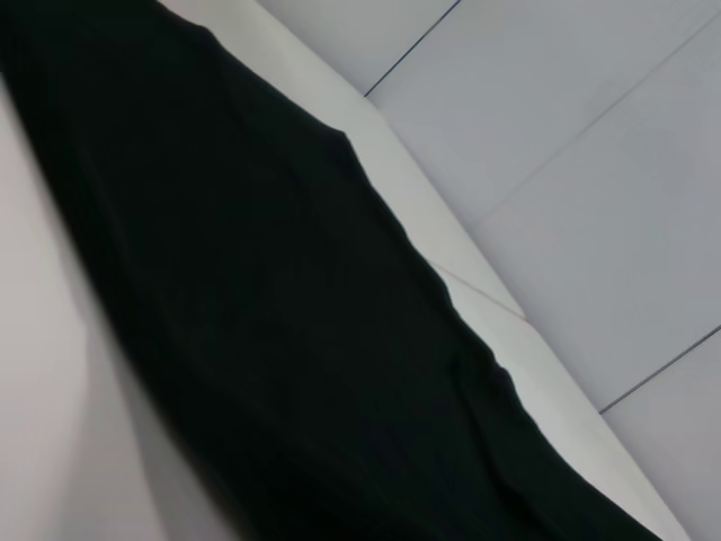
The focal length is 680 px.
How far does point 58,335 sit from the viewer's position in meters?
0.27

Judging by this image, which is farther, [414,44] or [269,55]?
[414,44]

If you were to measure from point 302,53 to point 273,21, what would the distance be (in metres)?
0.07

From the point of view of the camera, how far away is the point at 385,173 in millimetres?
996

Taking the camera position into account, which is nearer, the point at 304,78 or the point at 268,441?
the point at 268,441

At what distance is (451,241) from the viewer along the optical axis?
3.357 feet

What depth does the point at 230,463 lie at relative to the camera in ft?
0.96

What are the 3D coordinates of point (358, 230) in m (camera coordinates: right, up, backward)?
(0.006, 0.044, -0.676)

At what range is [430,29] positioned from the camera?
4.397 ft

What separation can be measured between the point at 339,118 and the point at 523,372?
45.1cm

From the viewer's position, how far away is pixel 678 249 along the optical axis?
1.01m

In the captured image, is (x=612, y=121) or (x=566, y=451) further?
(x=612, y=121)

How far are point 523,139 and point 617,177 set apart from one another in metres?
0.18

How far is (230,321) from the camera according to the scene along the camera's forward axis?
1.196ft

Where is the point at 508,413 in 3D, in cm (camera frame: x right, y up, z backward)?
(14.2, -12.6, -62.6)

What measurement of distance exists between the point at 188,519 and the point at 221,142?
1.155 ft

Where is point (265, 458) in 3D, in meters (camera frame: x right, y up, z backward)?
(-0.038, -0.081, -0.305)

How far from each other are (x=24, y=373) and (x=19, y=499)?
0.05 meters

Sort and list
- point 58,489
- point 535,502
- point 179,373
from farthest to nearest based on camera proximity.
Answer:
point 535,502 > point 179,373 > point 58,489

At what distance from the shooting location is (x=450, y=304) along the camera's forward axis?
0.70 m

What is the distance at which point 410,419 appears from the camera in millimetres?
460

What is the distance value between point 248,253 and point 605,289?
759 millimetres

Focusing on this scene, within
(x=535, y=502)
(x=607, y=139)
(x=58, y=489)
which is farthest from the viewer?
(x=607, y=139)
